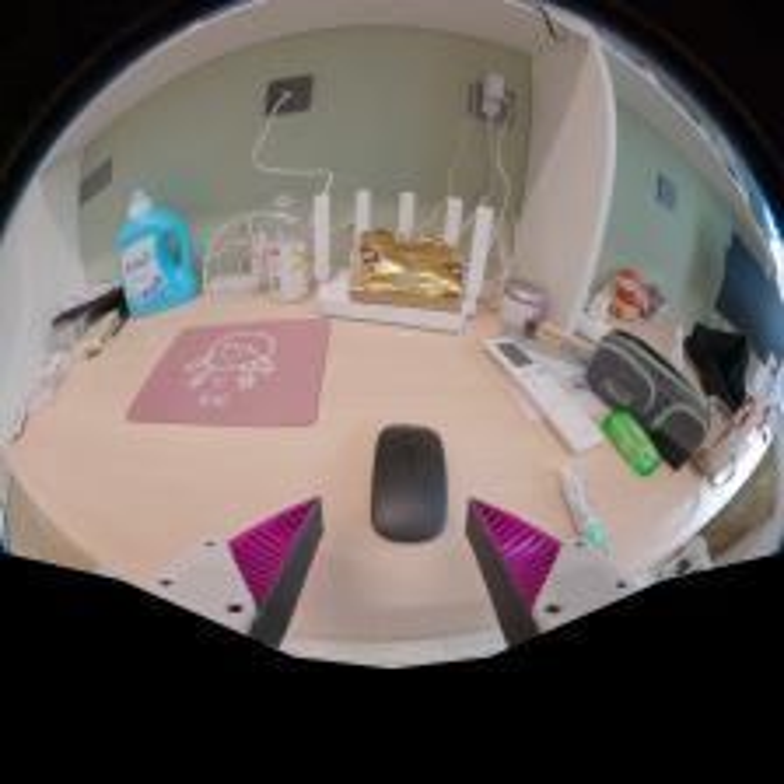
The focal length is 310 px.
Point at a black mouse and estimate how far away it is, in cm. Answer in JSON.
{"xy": [411, 470], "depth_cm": 23.2}
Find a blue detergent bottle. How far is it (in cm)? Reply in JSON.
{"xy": [152, 281], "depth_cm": 43.0}
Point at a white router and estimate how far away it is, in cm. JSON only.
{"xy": [334, 292], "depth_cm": 44.5}
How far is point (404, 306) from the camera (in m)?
0.414
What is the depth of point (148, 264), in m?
0.405
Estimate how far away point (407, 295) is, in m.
0.403
